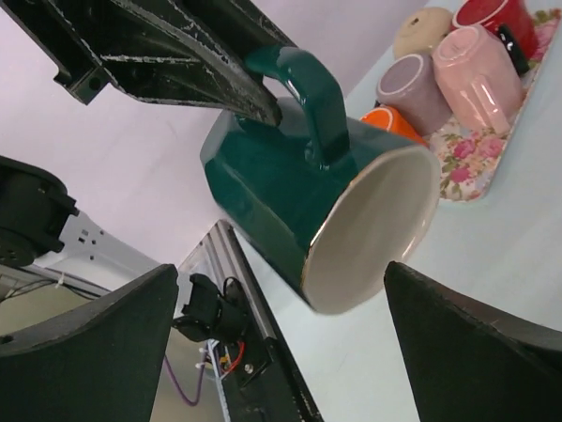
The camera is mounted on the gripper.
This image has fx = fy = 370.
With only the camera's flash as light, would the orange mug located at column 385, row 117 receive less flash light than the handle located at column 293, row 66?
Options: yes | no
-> yes
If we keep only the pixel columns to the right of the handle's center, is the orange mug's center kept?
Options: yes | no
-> yes
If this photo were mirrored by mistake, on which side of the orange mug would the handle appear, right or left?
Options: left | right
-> right
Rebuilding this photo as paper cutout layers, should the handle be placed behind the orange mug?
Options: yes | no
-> no
